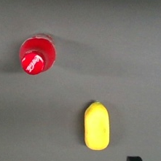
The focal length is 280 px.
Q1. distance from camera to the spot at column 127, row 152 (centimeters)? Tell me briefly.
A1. 55.8 centimeters, roughly.

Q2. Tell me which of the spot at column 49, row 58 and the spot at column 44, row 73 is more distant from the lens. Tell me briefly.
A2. The spot at column 44, row 73 sits farther back.

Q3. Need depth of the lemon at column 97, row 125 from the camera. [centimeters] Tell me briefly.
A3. That's 49.0 centimeters.

